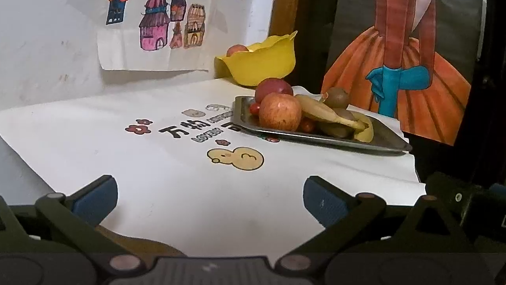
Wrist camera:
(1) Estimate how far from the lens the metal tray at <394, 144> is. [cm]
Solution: around 42.8 centimeters
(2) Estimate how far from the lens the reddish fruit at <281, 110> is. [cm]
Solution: around 41.0 centimeters
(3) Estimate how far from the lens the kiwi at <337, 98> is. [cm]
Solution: around 48.1 centimeters
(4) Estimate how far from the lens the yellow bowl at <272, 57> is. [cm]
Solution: around 67.2 centimeters
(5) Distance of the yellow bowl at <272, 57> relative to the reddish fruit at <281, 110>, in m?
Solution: around 0.292 meters
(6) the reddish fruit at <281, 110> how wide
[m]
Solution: around 0.063 meters
